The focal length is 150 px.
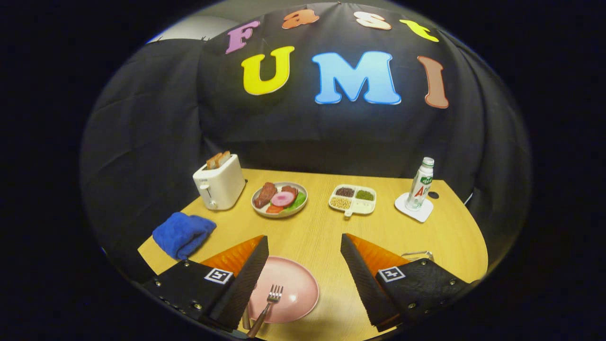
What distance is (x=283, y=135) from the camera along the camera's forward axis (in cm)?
69.2

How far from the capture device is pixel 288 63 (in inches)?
20.07

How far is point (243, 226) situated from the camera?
1.341ft

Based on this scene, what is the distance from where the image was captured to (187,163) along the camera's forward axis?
697 mm

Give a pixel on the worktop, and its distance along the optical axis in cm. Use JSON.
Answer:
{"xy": [326, 227], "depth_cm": 40.3}

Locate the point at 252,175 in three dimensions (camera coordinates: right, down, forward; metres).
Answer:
(-0.273, -0.008, 0.748)

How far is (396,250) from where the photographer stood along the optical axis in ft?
0.962

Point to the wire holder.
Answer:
[417,255]

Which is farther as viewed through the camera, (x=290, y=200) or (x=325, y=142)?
(x=325, y=142)

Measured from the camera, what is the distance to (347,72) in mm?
480

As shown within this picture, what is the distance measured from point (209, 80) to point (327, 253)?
1.103 metres

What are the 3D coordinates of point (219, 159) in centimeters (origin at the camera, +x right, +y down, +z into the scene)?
(-30.7, -7.1, 48.5)

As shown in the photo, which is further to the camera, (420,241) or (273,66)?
(273,66)

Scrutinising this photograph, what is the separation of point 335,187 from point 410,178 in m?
0.383

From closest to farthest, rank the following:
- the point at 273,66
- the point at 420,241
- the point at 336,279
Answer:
the point at 336,279 → the point at 420,241 → the point at 273,66

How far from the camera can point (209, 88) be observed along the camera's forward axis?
2.066 feet

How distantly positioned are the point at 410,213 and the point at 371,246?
0.400 meters

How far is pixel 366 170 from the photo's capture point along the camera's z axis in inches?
26.65

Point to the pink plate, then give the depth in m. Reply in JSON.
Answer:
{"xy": [296, 284], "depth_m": 0.233}

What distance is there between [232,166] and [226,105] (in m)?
0.453
